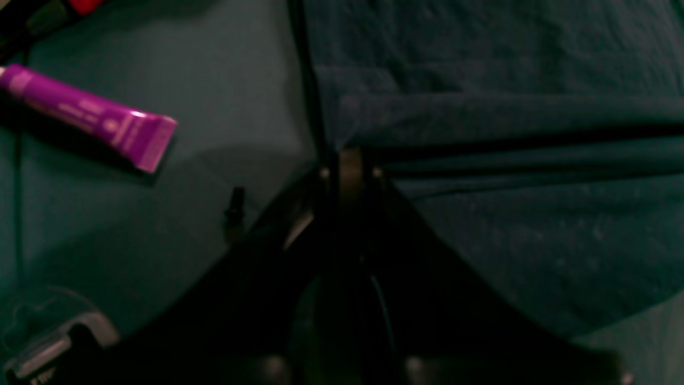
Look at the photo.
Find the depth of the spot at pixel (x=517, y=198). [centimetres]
15.3 cm

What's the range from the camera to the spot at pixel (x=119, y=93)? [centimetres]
12.8 cm

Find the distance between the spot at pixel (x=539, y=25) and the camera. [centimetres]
17.1 cm

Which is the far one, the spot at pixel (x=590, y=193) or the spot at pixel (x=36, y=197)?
the spot at pixel (x=590, y=193)

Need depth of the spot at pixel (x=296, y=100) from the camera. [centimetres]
14.3 cm

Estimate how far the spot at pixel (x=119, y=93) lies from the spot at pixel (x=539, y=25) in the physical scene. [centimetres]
22.7 cm

